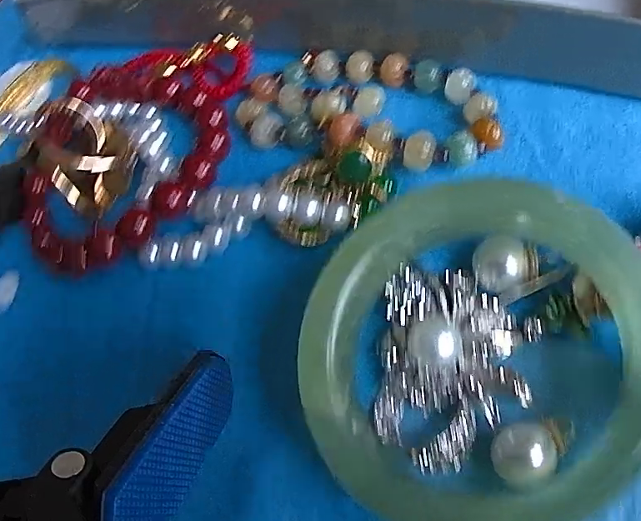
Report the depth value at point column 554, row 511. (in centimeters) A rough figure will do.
Around 8 cm.
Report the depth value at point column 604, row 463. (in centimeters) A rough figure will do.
Around 8 cm.
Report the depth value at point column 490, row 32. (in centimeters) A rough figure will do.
Around 13 cm.
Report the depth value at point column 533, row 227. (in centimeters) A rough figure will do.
Around 10 cm.
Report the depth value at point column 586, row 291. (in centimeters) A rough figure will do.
Around 11 cm.
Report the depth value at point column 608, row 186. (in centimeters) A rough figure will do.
Around 12 cm.
